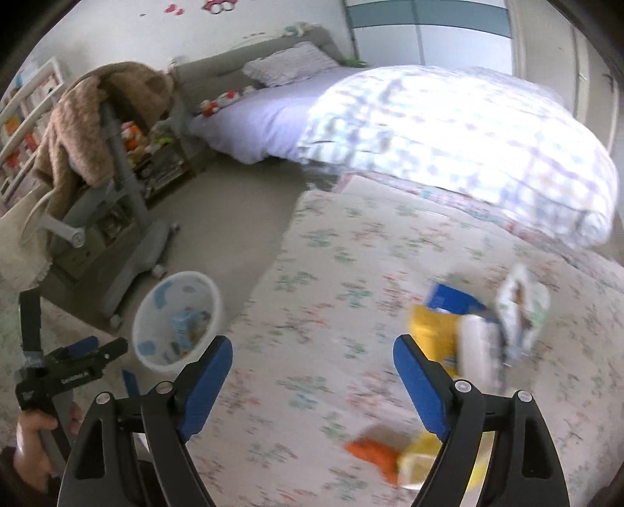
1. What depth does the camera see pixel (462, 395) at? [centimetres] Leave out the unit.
6.3
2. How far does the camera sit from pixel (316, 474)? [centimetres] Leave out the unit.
17.3
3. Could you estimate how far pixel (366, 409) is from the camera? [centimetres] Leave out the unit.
20.7
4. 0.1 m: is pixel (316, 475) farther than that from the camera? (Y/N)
Y.
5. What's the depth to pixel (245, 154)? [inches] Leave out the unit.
39.5
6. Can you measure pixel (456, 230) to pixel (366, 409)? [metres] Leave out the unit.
0.274
